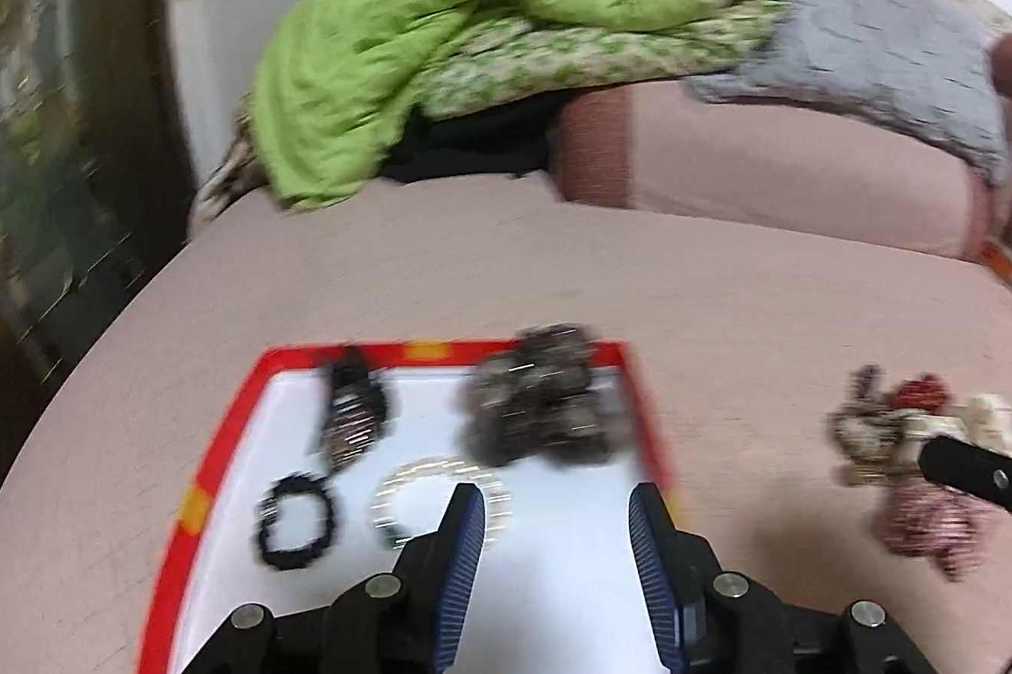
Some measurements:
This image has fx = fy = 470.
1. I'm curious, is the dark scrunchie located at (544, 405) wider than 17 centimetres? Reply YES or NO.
NO
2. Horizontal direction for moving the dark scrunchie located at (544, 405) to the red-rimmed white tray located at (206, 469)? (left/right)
left
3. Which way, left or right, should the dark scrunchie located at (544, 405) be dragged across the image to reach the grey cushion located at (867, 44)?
right
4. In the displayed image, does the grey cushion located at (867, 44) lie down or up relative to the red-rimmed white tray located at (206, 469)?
up
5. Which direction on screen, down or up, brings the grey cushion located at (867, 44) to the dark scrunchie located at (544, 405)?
down
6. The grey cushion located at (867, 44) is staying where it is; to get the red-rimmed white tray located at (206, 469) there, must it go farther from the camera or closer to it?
farther
